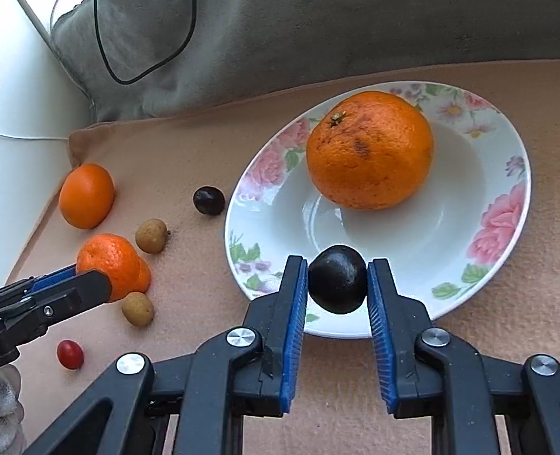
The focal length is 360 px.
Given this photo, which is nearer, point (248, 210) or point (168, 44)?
point (248, 210)

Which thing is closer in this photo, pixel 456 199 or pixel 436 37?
pixel 456 199

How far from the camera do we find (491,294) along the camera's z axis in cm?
15.1

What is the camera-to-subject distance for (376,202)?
186 mm

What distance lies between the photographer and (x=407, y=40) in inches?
9.08

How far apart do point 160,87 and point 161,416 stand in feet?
1.30

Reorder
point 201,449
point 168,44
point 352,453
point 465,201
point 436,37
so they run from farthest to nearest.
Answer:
point 168,44, point 436,37, point 465,201, point 352,453, point 201,449

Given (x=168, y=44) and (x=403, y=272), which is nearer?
(x=403, y=272)

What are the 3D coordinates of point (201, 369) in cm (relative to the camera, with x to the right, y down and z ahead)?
(-1.8, 3.1, 7.4)

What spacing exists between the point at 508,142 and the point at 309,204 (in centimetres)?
13.0

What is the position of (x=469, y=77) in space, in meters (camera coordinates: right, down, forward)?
(0.139, -0.110, 0.223)

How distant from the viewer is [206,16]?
277mm

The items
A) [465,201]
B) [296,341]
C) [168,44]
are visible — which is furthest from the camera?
[168,44]

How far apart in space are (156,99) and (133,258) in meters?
0.28

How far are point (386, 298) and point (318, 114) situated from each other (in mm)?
188

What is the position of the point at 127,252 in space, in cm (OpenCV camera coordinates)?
(-9.0, 1.7, 20.0)

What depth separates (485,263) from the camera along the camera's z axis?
136 mm

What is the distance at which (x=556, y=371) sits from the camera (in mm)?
58

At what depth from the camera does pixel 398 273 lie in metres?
0.18

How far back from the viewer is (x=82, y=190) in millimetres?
355

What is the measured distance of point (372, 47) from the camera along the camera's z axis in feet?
0.81

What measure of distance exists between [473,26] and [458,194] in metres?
0.13

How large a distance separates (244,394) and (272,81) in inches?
11.32
